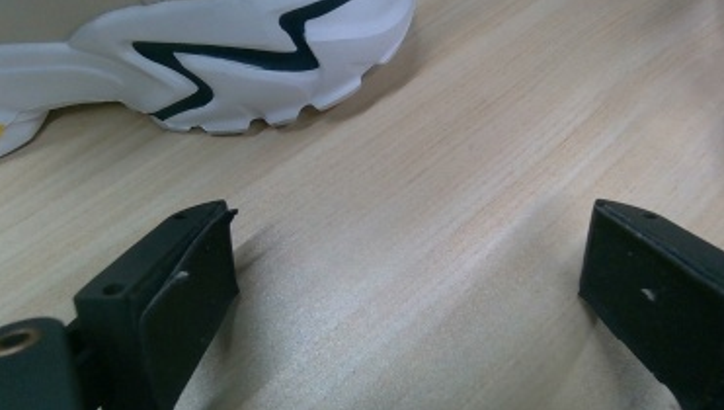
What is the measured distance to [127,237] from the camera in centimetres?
10.8

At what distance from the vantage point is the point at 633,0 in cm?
14.9

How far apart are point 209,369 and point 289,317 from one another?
0.067 ft

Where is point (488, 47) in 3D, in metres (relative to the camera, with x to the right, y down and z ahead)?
(0.042, -0.052, 0.139)

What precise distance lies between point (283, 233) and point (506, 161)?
0.211ft

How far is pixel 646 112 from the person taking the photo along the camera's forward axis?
0.125m

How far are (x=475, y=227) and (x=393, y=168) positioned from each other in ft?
0.089

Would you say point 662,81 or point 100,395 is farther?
point 662,81

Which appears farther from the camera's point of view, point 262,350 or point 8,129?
point 8,129

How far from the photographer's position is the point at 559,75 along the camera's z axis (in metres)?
0.133

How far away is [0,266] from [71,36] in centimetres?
5.9

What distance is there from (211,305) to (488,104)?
9.6 cm

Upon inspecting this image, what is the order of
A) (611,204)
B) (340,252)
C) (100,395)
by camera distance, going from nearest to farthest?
1. (100,395)
2. (611,204)
3. (340,252)

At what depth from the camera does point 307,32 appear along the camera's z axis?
0.104 m

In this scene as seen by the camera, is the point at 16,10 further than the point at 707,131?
No

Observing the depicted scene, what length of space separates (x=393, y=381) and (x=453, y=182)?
0.053m

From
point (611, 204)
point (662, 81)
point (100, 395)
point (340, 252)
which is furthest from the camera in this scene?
point (662, 81)

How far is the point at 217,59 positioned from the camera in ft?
0.343

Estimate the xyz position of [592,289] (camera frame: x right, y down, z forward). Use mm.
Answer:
(51, 19, 93)

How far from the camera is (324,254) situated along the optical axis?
10.6cm

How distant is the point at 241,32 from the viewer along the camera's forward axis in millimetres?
100

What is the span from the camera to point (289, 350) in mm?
96

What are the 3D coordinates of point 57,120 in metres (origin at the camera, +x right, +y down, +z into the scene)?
(-0.091, -0.025, 0.126)
